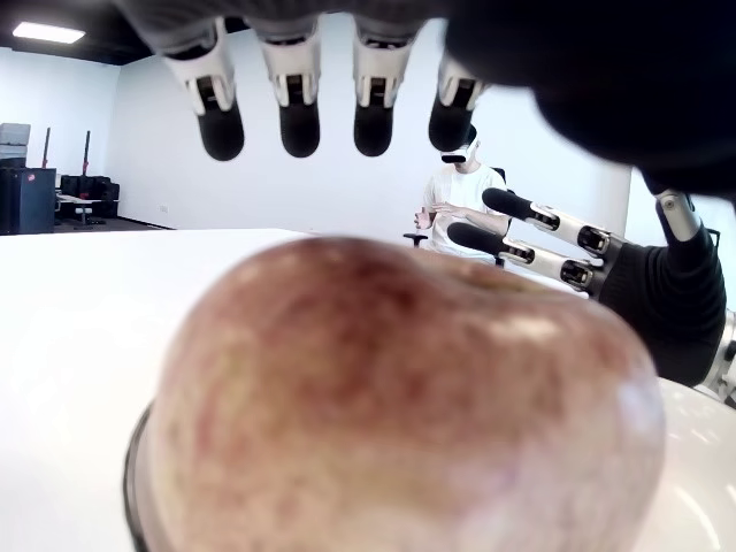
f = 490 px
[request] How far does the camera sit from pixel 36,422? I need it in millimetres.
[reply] About 130 millimetres
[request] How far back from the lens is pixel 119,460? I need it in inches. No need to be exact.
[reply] About 5 inches
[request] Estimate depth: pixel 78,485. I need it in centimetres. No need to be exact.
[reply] About 11 centimetres
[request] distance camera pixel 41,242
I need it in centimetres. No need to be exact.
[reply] About 46 centimetres
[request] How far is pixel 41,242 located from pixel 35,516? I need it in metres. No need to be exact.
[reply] About 0.49 metres
